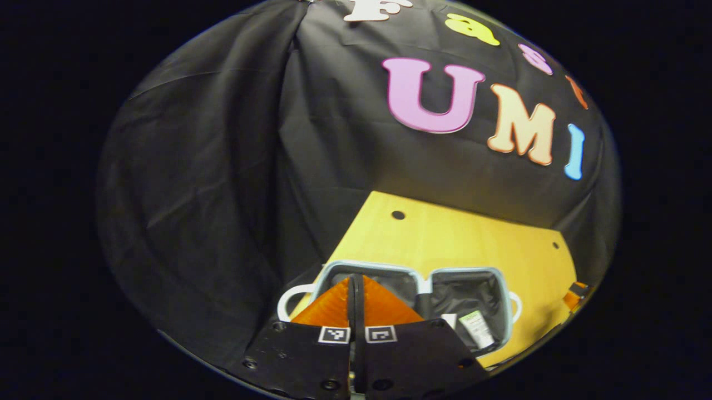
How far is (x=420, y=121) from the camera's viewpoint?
1.628ft

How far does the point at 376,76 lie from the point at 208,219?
72.0cm

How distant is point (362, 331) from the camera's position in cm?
6.8

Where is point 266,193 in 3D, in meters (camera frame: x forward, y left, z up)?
(0.631, 0.349, 0.045)

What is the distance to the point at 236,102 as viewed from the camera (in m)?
0.353

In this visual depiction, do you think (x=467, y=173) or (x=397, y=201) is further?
(x=397, y=201)

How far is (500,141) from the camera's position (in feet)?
1.381

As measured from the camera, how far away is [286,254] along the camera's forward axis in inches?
33.02

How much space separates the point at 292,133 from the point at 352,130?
24.2 cm

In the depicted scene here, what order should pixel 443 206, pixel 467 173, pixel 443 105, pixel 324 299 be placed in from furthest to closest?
pixel 443 206, pixel 467 173, pixel 443 105, pixel 324 299

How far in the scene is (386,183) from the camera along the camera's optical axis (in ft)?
2.339

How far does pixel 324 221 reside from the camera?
923 millimetres

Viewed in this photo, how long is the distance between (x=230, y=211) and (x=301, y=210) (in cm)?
41.1

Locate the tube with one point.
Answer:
(477,329)

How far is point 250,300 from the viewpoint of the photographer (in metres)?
0.570

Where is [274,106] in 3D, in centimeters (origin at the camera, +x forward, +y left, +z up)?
(51.4, 30.0, 40.1)

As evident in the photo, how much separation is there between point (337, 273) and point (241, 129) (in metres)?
0.546

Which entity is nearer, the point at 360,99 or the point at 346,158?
the point at 360,99
